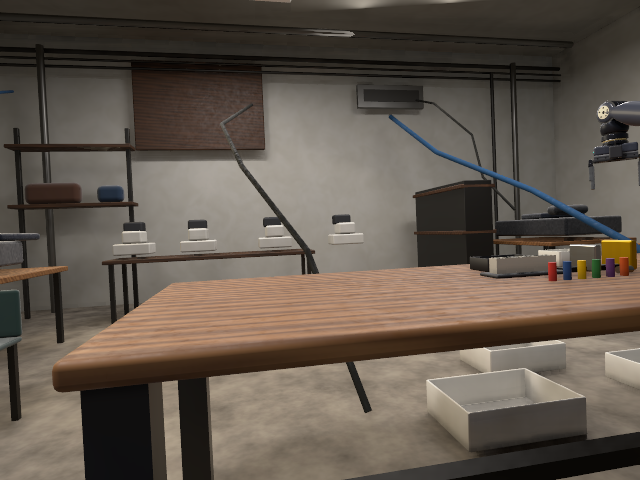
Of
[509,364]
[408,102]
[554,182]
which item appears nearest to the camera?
[509,364]

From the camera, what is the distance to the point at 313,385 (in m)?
2.677

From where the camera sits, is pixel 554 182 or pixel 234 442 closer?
pixel 234 442

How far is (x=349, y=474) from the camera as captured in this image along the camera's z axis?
168.6cm

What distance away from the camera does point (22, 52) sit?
6.082m

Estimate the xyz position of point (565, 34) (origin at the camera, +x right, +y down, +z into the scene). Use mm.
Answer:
(4197, -3513, 6865)

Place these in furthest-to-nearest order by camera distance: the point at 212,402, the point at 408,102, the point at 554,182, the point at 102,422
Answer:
the point at 554,182
the point at 408,102
the point at 212,402
the point at 102,422

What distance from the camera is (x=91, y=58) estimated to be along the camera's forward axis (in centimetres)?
626.0

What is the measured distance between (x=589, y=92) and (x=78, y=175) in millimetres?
8616

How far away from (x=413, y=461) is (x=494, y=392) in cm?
79.4

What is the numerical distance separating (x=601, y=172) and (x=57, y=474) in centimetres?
809.6

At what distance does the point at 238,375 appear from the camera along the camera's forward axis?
2930 mm

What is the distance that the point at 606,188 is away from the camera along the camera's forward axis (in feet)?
22.119

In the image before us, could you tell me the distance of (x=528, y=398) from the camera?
7.540 feet

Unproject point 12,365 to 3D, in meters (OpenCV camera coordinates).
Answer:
(-1.785, 0.729, 2.331)

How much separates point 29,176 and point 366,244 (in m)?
5.452

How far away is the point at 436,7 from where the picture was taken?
5.839 m

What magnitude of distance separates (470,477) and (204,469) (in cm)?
92.8

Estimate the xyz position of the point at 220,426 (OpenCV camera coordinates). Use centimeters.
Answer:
(-53.5, 100.3, 216.0)

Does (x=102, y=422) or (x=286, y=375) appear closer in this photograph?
(x=102, y=422)

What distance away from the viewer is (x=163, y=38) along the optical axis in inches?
251.78

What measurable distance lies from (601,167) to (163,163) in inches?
287.86

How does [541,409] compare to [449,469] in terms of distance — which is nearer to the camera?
[449,469]
